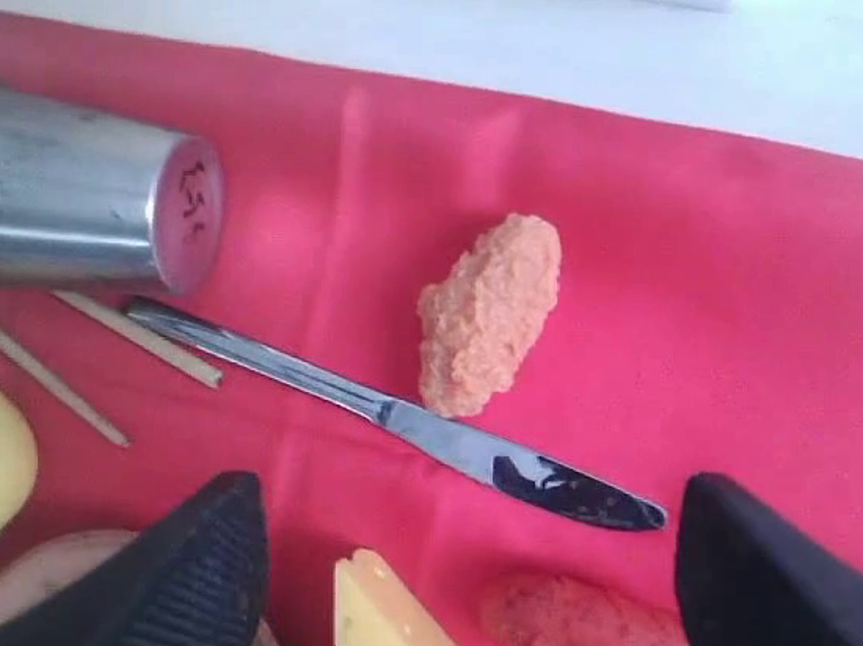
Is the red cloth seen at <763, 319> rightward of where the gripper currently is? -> yes
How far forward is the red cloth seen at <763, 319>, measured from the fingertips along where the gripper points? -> 128 millimeters
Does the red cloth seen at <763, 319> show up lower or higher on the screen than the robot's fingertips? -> higher
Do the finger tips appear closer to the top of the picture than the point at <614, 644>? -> yes
